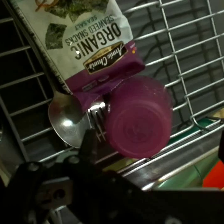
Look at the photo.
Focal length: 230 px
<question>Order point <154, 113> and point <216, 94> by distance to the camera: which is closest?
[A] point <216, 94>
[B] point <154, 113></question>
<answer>[B] point <154, 113></answer>
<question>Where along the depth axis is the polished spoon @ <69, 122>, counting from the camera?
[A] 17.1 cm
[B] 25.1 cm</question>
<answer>[B] 25.1 cm</answer>
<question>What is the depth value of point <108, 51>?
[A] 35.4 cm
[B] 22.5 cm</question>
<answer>[B] 22.5 cm</answer>
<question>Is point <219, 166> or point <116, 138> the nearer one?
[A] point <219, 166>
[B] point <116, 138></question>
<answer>[B] point <116, 138></answer>
